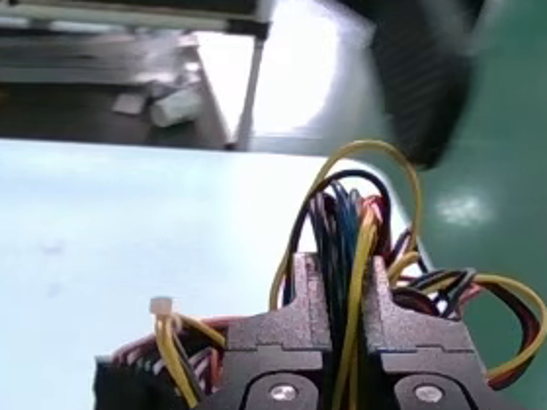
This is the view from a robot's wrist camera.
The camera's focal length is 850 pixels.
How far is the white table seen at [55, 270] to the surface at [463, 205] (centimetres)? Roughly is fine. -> 156
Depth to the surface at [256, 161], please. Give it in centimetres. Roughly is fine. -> 110
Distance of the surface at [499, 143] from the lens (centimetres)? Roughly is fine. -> 257
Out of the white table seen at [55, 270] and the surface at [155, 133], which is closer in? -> white table seen at [55, 270]
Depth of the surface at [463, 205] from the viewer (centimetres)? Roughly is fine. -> 225
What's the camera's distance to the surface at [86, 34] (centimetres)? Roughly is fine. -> 196
